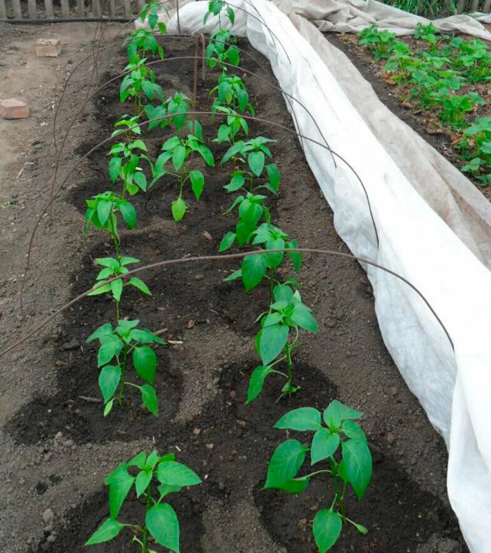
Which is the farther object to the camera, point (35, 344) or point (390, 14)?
point (390, 14)

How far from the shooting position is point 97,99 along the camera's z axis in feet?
13.7

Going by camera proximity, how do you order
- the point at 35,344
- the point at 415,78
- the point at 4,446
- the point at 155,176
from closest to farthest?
the point at 4,446, the point at 35,344, the point at 155,176, the point at 415,78

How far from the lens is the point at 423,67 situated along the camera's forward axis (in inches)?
189

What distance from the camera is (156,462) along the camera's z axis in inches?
64.0

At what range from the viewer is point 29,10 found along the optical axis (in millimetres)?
6098

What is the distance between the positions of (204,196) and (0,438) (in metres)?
1.73

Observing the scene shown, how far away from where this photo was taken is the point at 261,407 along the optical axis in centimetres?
213

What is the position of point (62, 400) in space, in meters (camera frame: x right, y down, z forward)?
(-0.66, 0.45, 2.11)

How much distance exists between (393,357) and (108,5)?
574 cm

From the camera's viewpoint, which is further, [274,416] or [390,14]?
[390,14]

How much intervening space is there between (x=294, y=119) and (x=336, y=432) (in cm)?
244

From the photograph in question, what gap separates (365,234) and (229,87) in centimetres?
141

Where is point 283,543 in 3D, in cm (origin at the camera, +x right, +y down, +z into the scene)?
(11, 80, 174)

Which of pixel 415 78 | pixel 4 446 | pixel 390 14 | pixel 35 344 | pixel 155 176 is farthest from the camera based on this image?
pixel 390 14

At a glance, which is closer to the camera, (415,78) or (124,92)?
(124,92)

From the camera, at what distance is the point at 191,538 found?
173cm

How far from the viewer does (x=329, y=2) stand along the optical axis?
570 cm

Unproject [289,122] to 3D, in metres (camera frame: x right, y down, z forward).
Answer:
(0.30, -1.04, 3.93)

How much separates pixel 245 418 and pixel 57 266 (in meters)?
1.18

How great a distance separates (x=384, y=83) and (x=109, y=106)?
7.38 feet

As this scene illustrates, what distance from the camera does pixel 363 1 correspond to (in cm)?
608

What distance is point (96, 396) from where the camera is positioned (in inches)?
84.3
